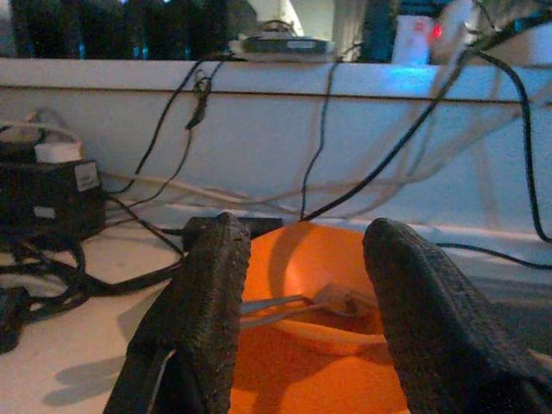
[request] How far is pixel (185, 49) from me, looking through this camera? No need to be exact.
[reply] 478 mm
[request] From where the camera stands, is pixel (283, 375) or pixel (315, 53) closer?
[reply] Pixel (283, 375)
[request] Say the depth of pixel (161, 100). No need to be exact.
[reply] 463 mm
